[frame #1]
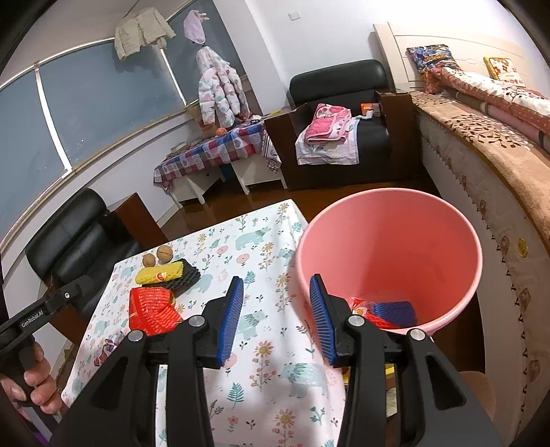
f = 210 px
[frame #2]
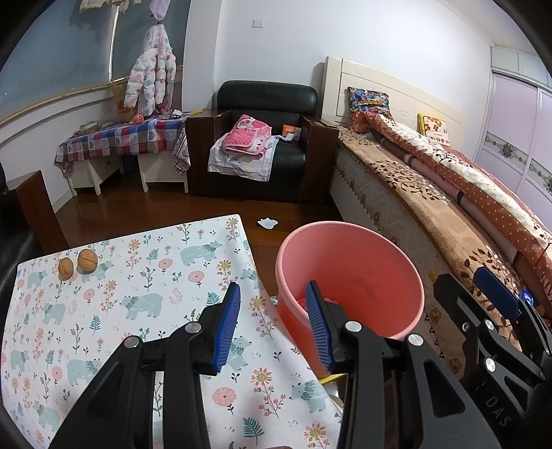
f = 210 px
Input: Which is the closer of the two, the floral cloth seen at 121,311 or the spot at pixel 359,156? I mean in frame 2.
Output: The floral cloth seen at 121,311 is closest.
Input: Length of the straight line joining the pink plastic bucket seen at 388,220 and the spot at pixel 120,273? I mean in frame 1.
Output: My estimate is 0.627 m.
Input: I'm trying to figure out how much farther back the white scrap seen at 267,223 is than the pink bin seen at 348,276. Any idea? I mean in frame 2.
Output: Just about 0.818 m.
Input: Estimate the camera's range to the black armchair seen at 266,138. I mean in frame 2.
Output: Roughly 1.218 m.
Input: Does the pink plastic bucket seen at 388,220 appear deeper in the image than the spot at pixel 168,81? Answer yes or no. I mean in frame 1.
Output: no
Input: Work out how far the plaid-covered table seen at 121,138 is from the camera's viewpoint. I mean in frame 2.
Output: Roughly 1.051 m from the viewpoint.
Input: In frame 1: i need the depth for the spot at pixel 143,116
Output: Roughly 1.630 m.
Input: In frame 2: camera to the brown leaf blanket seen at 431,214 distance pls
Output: Its depth is about 0.500 m.
